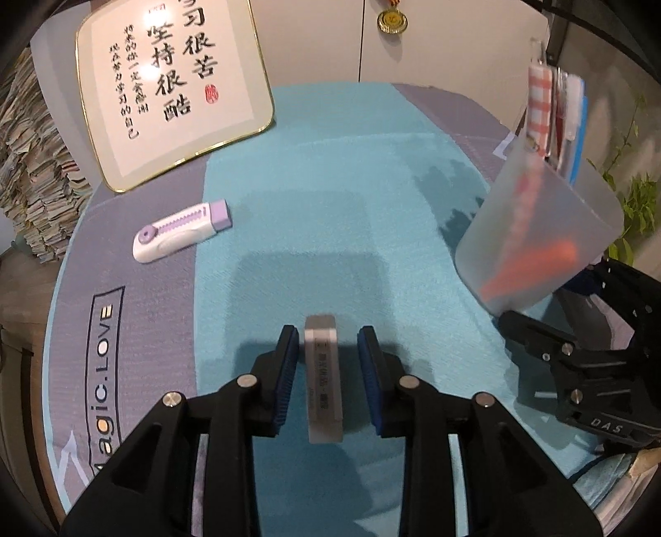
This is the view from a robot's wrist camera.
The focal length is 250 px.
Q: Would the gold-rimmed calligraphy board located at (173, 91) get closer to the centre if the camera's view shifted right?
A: No.
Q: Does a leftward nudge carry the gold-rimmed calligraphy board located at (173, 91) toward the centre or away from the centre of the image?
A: Away from the centre.
